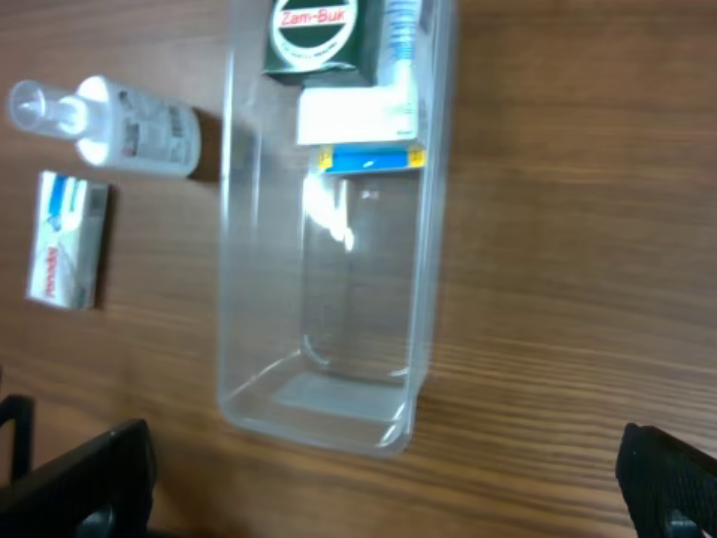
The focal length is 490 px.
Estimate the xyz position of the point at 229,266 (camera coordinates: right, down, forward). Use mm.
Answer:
(-81, -1, 314)

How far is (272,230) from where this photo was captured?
411 millimetres

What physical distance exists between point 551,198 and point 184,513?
1.422ft

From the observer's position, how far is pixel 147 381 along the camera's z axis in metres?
0.470

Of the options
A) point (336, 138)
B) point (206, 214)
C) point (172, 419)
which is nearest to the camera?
point (336, 138)

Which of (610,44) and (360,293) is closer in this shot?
(610,44)

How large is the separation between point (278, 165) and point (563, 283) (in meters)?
0.242

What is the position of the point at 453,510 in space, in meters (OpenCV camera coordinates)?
(0.076, 0.192, 0.380)

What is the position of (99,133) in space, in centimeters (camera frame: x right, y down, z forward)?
(-17.3, -9.1, 33.8)

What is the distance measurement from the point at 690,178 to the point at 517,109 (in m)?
0.125

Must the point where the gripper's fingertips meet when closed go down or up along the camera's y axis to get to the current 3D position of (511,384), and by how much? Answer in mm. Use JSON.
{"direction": "down", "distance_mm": 53}

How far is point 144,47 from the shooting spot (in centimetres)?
43.7

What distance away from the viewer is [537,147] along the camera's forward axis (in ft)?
1.100

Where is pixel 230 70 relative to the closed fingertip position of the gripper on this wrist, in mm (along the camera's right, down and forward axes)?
(-84, -154, 204)

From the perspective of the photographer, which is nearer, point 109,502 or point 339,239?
point 109,502

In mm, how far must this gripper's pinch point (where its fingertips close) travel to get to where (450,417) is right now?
299

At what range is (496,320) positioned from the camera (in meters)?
0.356

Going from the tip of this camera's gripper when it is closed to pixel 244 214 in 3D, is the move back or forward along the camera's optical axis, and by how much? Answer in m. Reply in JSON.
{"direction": "forward", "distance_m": 0.228}

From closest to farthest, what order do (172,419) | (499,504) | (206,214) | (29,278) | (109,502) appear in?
(109,502)
(499,504)
(206,214)
(172,419)
(29,278)

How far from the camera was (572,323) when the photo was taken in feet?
1.107

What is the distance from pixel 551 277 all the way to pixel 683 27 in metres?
0.185

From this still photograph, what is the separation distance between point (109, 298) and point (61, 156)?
0.142m

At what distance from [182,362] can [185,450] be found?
84mm

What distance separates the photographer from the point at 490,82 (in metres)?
0.342

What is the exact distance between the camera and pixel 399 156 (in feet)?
1.086

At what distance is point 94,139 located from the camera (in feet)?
1.111
